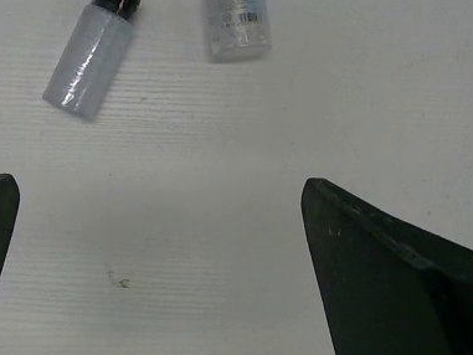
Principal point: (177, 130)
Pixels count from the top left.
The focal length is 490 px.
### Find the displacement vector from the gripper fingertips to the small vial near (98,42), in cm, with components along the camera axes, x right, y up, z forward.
-4.5, 7.4, 16.3

